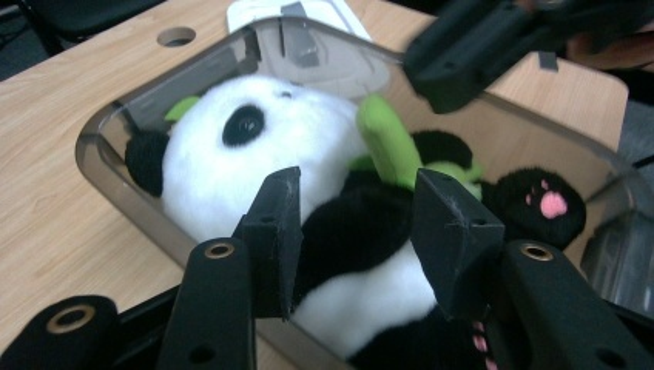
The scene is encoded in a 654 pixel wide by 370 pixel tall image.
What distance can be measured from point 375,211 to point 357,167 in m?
0.033

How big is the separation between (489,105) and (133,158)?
0.629 ft

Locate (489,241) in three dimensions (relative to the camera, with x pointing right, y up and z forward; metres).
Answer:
(0.031, -0.011, 0.064)

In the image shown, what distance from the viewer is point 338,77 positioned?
0.724 feet

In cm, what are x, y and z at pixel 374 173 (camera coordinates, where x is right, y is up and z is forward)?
(2.3, 0.6, 16.1)

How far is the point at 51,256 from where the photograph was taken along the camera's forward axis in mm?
256

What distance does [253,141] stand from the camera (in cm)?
16.1

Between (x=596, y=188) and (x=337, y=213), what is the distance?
127 mm

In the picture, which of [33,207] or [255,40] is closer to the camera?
[255,40]

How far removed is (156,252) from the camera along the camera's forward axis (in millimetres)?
260

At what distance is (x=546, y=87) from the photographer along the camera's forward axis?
1.288 ft

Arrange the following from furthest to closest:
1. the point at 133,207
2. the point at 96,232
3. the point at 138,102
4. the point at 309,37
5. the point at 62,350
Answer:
the point at 96,232 > the point at 309,37 > the point at 138,102 > the point at 133,207 > the point at 62,350

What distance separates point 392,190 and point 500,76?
6.2cm

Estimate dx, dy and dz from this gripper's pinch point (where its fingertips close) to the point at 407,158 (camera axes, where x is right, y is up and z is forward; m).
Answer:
(0.025, 0.019, 0.032)

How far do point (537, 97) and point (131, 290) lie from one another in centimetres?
44.5

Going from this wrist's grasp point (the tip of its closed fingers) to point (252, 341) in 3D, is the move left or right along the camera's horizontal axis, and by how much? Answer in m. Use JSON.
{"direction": "left", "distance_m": 0.021}

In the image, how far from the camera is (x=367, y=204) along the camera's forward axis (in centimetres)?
14.4

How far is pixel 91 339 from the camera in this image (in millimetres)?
52

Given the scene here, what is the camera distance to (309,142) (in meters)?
0.160

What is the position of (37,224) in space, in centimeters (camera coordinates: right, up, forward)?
(-23.7, -3.2, 27.2)

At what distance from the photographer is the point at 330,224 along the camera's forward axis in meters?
0.144

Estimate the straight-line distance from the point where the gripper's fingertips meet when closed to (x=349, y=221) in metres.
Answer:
0.031

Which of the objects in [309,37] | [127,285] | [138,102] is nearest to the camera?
[138,102]

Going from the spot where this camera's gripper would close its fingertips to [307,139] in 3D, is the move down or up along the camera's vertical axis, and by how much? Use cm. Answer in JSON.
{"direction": "up", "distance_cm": 2.9}

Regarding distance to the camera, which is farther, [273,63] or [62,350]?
[273,63]

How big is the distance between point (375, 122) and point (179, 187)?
3.77 inches

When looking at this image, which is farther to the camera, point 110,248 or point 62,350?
point 110,248
